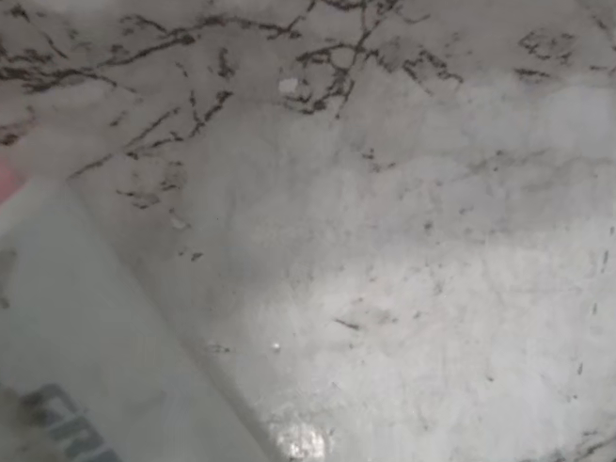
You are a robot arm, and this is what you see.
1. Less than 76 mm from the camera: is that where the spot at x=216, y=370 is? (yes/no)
No
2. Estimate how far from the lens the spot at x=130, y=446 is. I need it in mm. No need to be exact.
98
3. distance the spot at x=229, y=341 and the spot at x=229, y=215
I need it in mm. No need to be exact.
27
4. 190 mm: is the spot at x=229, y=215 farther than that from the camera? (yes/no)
No
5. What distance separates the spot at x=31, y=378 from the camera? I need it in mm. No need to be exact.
91
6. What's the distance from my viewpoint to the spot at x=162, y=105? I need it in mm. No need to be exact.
133
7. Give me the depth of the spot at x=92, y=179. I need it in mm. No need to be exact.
130
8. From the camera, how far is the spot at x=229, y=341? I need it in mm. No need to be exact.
145
